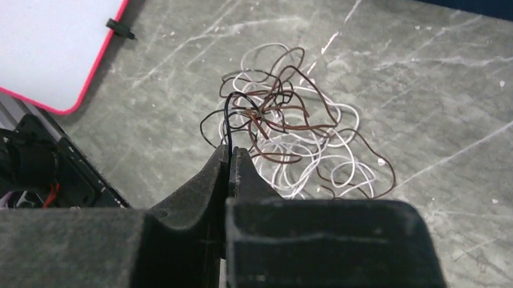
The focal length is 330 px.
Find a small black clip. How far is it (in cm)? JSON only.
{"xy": [122, 30], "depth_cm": 44.8}
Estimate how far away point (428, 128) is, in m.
0.314
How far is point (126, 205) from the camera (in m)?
0.418
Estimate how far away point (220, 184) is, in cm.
10.1
